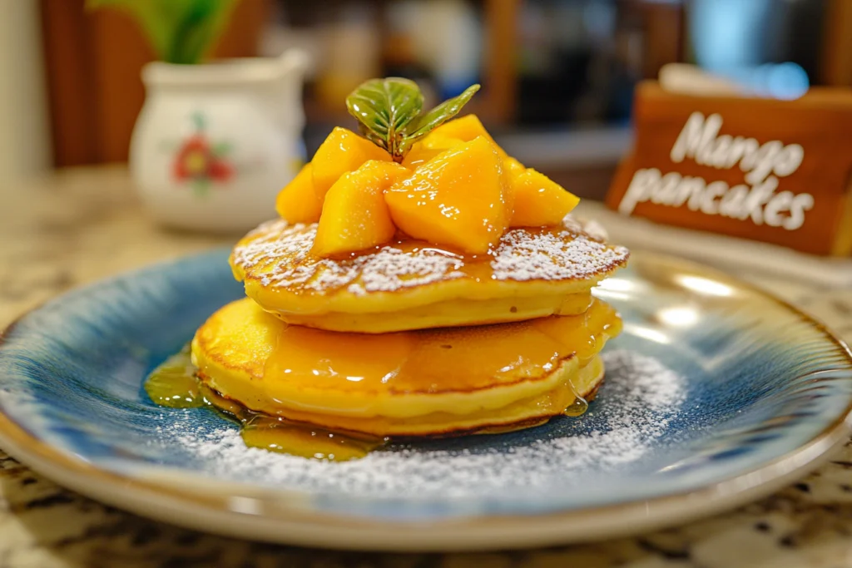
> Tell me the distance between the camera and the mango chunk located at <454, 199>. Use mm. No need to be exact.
297 millimeters.
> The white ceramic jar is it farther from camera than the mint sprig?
Yep.
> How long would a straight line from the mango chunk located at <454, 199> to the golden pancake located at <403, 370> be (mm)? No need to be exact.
47 millimeters.
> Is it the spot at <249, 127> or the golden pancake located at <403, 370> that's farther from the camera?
The spot at <249, 127>.
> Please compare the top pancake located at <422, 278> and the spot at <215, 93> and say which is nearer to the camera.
The top pancake located at <422, 278>.
